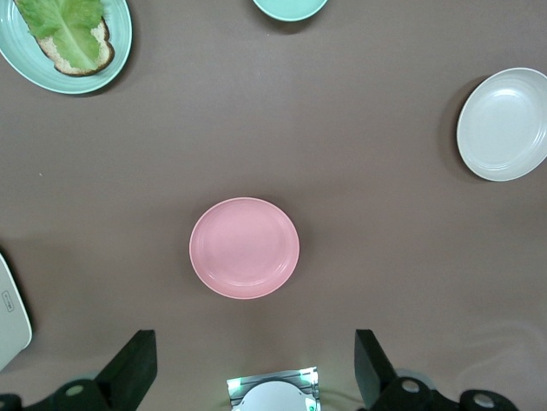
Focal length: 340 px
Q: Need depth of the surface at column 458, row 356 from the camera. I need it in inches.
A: The camera sees the surface at column 458, row 356 at a depth of 29.1 inches.
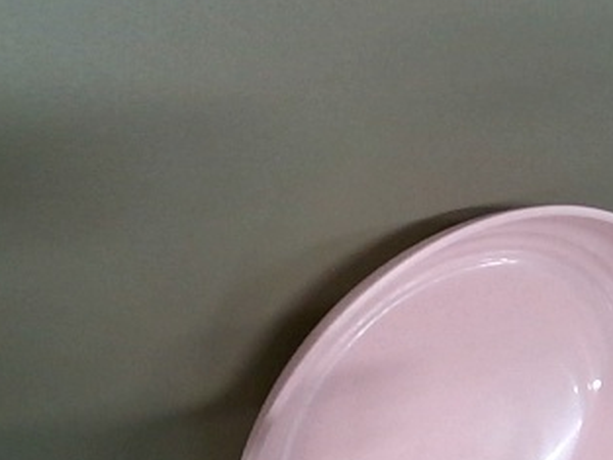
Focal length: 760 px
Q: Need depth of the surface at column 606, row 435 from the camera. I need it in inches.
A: The camera sees the surface at column 606, row 435 at a depth of 11.7 inches.
